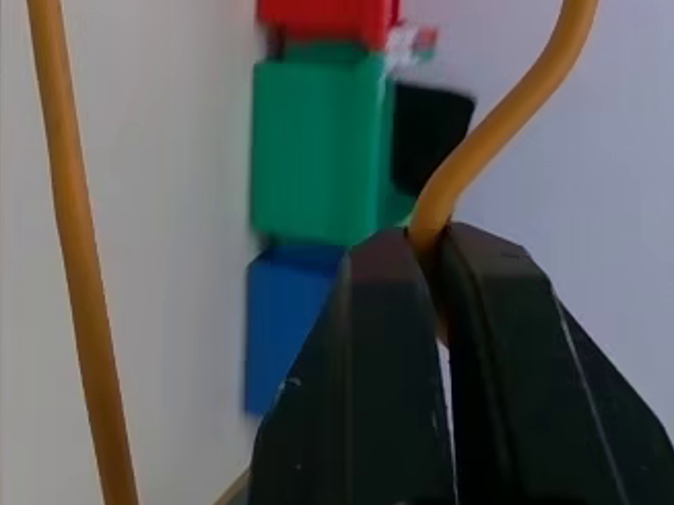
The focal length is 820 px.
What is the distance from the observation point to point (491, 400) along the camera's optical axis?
6.6 cm

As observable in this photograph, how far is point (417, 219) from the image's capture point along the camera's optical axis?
9.2 cm

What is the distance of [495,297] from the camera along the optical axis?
0.243 ft

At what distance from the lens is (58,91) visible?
0.100 meters

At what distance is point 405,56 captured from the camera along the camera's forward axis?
1.647 feet

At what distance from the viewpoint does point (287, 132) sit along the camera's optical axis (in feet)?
1.591

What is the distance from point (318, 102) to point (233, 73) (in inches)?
2.06

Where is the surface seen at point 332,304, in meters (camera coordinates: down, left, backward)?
(0.005, 0.000, -0.076)

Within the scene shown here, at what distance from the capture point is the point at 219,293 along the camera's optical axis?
512mm

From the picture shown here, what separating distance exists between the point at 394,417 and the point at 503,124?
0.043 m

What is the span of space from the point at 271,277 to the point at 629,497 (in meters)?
0.462

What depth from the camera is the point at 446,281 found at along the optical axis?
0.272 feet

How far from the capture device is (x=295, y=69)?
0.472 m

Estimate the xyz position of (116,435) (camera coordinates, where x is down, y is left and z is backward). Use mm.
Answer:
(21, 26, -97)

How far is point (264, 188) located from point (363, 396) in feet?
1.453

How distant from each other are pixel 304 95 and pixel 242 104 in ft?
0.135

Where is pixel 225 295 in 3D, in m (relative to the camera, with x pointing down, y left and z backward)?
(0.027, 0.070, -0.524)
